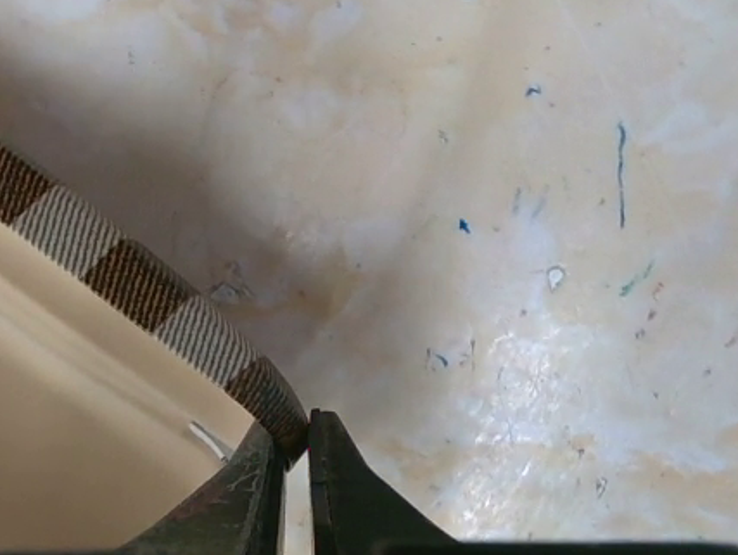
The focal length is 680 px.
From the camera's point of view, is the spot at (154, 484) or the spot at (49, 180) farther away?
the spot at (154, 484)
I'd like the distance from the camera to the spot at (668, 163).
17 cm
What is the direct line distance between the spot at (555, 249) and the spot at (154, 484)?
12 cm
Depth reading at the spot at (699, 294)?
17 cm
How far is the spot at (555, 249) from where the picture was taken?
17 cm
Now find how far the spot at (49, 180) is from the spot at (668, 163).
14 cm
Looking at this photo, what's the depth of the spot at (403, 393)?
18 cm
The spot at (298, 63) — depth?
17 cm
